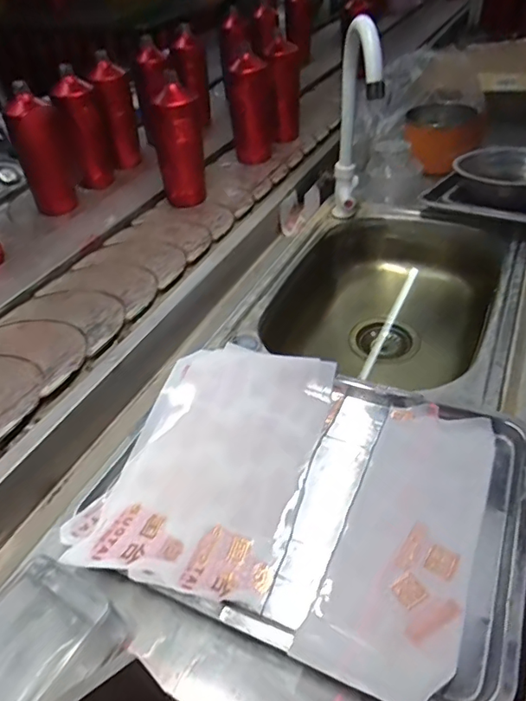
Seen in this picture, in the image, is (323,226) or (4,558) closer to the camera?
(4,558)

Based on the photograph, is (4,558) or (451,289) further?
(451,289)

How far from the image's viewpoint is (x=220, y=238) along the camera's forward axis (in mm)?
836

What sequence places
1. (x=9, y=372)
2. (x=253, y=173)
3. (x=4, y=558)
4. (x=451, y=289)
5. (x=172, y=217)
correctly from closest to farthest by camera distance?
(x=4, y=558) < (x=9, y=372) < (x=451, y=289) < (x=172, y=217) < (x=253, y=173)

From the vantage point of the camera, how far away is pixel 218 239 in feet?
2.74

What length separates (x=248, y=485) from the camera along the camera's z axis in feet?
1.67

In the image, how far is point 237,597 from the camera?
409 mm

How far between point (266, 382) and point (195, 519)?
18.3 centimetres

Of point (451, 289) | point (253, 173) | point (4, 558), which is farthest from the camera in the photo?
point (253, 173)

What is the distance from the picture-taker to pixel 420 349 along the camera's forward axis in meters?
0.80

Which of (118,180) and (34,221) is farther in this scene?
(118,180)

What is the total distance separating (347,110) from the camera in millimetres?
780

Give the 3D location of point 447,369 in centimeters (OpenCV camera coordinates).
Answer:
(29.3, 3.0, 81.0)

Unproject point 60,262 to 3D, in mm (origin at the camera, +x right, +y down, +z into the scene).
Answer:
(-317, -137, 796)

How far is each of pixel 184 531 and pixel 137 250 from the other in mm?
503

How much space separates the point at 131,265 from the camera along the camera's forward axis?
0.79m

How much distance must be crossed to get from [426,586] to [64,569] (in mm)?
295

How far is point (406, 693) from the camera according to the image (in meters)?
0.33

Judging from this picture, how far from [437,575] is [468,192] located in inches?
25.94

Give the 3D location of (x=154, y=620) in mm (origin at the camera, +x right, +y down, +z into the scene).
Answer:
(-88, 218, 412)

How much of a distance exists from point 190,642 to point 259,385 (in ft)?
0.91

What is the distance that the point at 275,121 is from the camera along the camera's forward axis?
3.500 feet

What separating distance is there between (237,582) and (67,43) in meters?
2.40
